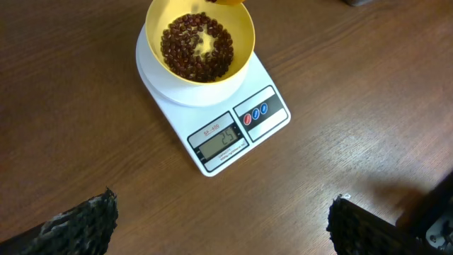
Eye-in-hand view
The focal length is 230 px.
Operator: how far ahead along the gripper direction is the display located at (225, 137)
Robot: 202 millimetres
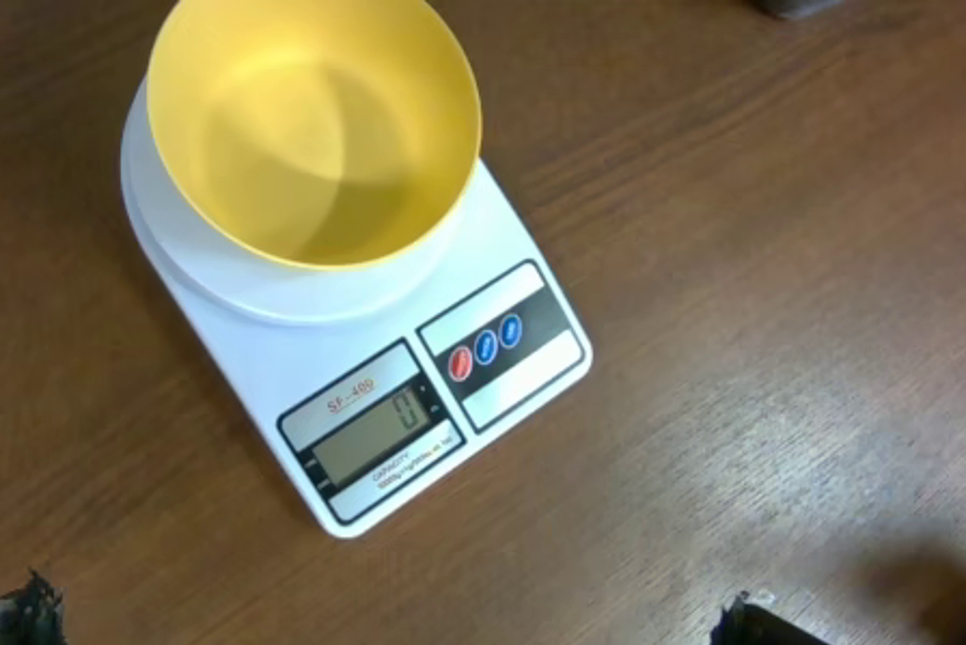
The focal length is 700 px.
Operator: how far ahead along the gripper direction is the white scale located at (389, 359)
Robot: 212 millimetres
